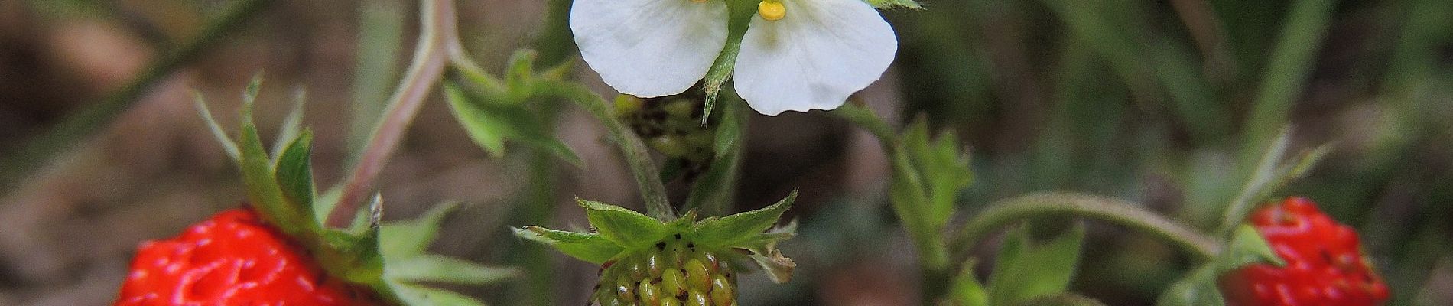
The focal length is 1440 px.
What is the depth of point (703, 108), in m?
0.06
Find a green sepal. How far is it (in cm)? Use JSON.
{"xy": [268, 180], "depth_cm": 6.2}
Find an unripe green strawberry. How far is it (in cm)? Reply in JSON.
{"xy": [671, 126], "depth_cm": 5.9}
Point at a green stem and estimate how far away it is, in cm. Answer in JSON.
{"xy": [1084, 209], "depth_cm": 7.1}
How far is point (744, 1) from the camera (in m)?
0.06
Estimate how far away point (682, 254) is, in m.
0.06
